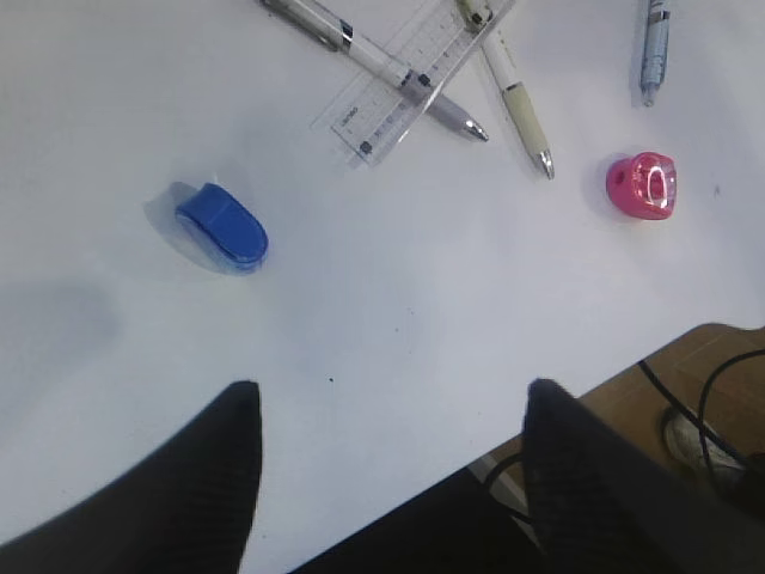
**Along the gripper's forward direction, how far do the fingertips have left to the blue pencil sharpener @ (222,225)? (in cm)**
11.6

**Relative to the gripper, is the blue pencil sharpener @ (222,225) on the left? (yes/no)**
yes

